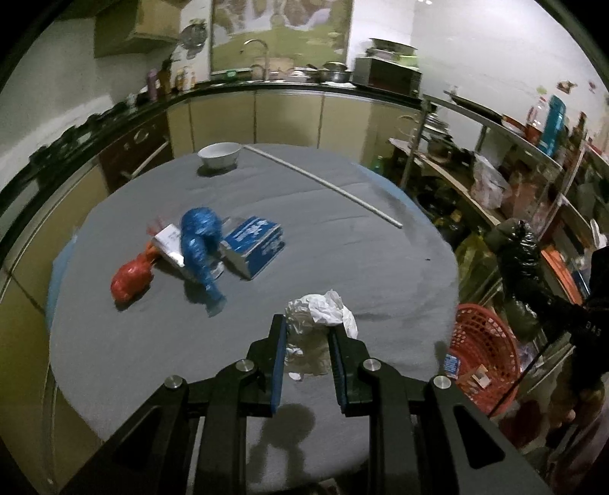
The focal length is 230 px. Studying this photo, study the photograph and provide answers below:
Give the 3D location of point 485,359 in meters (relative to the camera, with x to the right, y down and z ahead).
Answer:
(0.432, 0.233, 0.399)

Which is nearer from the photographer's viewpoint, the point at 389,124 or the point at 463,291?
the point at 463,291

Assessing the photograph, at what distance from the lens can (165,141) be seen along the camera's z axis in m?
0.849

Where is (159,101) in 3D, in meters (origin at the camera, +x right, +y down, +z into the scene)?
(-0.751, -0.829, 0.824)

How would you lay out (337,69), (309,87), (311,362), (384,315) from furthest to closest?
(337,69)
(309,87)
(384,315)
(311,362)

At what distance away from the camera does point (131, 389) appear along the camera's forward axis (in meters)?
0.191

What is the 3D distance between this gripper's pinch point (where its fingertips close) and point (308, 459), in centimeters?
16.7

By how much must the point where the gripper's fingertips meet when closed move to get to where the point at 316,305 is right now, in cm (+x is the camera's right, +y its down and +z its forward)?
(0.6, -1.3, -1.5)

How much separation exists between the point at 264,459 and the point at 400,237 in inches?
16.19

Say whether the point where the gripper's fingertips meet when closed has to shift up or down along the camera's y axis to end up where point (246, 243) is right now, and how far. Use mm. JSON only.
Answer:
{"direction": "up", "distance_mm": 61}

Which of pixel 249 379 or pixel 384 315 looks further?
pixel 384 315

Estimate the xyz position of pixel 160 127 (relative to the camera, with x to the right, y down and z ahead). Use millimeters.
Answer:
(-641, -593, 770)

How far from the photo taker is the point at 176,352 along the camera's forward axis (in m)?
0.237

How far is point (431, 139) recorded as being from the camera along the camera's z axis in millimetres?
847

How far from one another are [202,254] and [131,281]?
0.412 feet

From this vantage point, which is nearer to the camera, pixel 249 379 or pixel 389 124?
pixel 249 379

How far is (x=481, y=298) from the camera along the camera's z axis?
26.63 inches

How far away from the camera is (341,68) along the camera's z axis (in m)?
1.298

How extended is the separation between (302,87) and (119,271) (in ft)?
4.612

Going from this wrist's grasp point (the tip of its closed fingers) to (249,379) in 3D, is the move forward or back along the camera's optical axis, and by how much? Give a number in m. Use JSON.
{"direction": "back", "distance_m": 0.057}

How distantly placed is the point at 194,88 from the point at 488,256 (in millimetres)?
2095

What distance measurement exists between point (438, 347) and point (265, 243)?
0.933 ft

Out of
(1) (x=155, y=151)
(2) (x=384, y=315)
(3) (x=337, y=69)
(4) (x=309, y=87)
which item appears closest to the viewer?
(2) (x=384, y=315)

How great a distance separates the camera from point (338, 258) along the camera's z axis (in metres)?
0.368

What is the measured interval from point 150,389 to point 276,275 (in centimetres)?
23.4

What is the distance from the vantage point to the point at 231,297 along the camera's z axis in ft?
0.990

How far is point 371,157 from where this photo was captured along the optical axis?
1.541 meters
